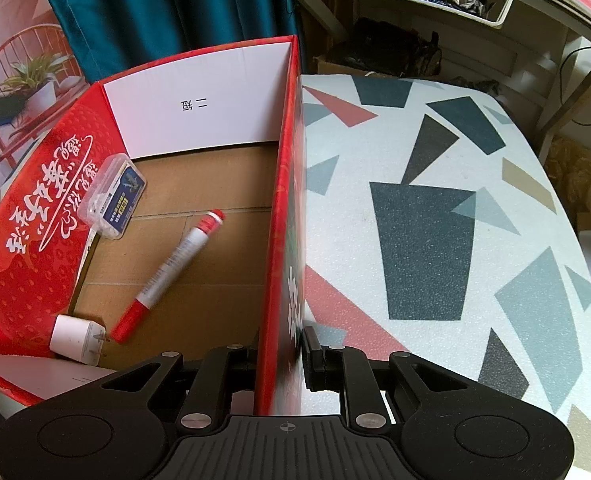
Relative to the table at 437,225, how far back does the point at 416,89 sit? Answer: 15.7 cm.
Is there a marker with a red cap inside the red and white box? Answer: Yes, a marker with a red cap is lying inside the box.
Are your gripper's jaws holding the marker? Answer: No, the marker is lying in the box, away from your gripper's jaws.
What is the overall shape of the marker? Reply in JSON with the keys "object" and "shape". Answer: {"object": "marker", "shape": "cylindrical"}
Work out how far the box at 282,209 is from the camera's viewpoint. Answer: 10.3 cm.
